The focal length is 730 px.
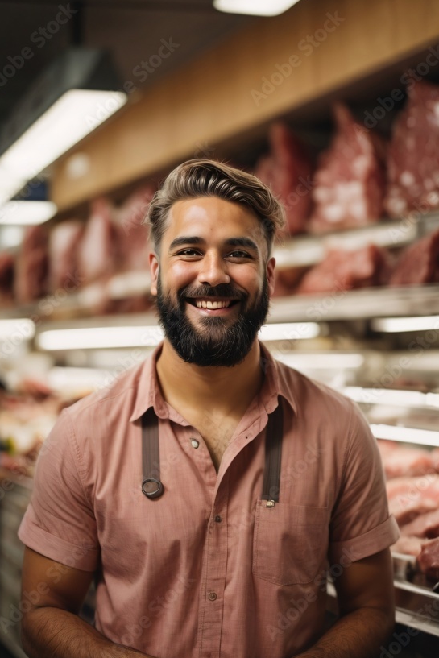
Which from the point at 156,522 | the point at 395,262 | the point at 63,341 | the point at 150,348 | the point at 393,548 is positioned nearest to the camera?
the point at 156,522

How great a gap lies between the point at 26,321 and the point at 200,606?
5.38 meters

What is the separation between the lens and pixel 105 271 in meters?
5.50

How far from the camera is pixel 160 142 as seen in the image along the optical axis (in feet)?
16.7

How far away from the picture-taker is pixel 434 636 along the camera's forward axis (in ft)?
6.51

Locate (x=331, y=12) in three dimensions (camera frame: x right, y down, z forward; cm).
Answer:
(53, -151, 353)

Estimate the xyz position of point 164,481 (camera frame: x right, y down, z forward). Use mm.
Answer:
(-136, 378, 1791)

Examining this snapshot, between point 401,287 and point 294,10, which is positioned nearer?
point 401,287

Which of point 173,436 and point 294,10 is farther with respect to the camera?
point 294,10

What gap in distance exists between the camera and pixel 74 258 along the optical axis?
6024mm

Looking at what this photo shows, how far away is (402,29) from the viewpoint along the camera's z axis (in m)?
3.06

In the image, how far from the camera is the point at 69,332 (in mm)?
6135

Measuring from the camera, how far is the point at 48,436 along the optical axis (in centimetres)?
193

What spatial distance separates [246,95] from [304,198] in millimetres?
784

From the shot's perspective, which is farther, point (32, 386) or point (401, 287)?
point (32, 386)

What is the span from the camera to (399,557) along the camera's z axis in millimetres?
2240

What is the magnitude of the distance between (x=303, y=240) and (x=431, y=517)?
1755mm

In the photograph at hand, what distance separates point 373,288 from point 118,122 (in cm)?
330

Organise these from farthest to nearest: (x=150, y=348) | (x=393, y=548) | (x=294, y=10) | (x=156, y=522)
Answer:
(x=150, y=348) > (x=294, y=10) > (x=393, y=548) > (x=156, y=522)

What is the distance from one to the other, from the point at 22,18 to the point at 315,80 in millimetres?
2275

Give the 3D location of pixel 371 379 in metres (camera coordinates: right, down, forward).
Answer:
(0.79, 0.26, 3.76)

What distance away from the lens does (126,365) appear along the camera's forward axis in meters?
5.49

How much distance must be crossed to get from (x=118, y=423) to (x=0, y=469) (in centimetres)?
317
